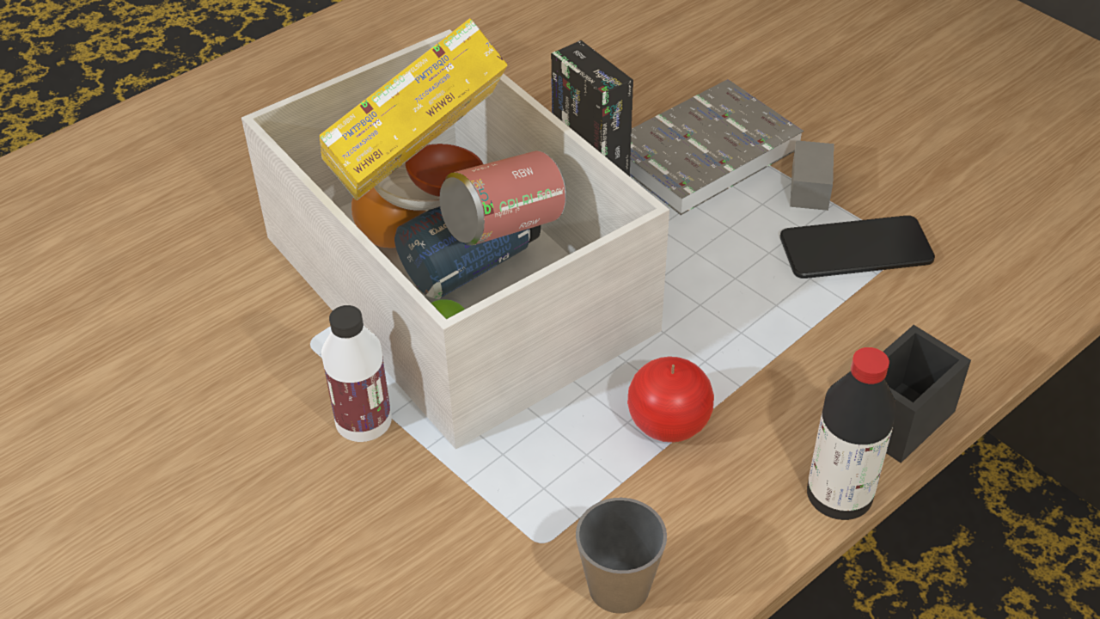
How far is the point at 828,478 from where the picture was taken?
1.227 metres

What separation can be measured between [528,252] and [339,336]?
12.92 inches

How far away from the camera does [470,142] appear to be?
1586mm

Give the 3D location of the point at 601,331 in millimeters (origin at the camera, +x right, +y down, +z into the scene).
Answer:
(51, 22, 1357)

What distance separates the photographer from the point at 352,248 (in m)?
1.306

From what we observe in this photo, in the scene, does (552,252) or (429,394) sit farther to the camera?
(552,252)

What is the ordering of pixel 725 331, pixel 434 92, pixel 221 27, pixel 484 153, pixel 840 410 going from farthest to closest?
pixel 221 27
pixel 484 153
pixel 725 331
pixel 434 92
pixel 840 410

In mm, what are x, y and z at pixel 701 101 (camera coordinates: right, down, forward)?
(185, -254, 1658)

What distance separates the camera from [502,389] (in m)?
1.311

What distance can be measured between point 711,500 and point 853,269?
0.349 m

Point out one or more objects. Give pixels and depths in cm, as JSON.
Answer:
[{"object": "book", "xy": [708, 145], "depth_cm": 159.8}, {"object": "phone", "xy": [856, 247], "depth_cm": 150.0}]

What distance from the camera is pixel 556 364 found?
1.342 m

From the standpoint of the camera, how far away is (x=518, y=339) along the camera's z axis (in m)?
1.278

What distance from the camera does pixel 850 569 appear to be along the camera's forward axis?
213.8cm

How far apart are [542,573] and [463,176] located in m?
0.387

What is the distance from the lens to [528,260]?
4.923 ft

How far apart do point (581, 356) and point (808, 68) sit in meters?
0.603

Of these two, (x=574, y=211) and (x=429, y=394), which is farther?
(x=574, y=211)
